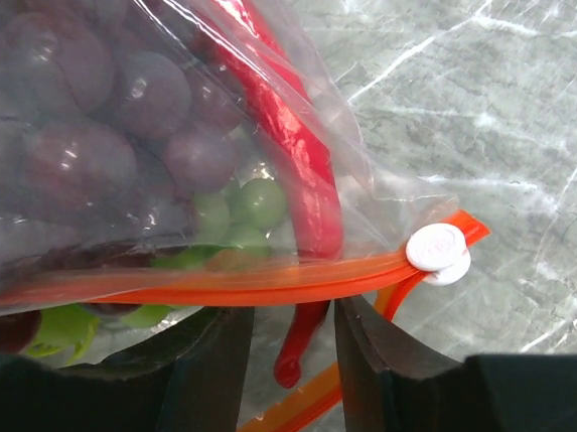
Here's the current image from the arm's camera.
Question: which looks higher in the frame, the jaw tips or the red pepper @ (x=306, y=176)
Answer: The red pepper @ (x=306, y=176).

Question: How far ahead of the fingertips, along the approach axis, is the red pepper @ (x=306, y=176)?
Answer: 0.014 m.

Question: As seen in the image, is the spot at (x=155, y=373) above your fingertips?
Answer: Nope.

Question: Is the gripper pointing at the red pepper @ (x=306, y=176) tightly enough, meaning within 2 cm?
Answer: Nope.

